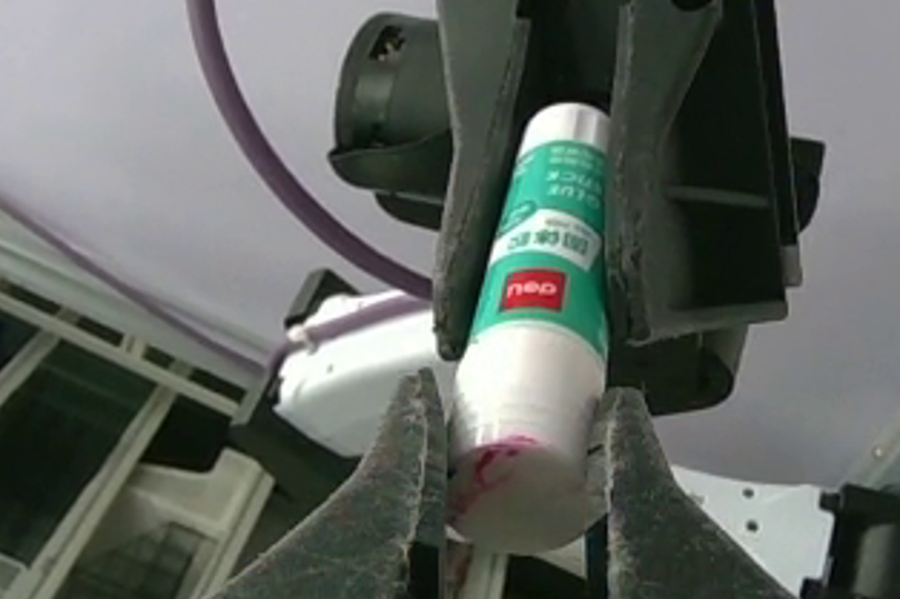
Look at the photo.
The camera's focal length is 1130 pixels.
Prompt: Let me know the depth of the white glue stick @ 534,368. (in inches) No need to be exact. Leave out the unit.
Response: 5

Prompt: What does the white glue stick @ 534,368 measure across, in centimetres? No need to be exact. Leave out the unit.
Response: 2

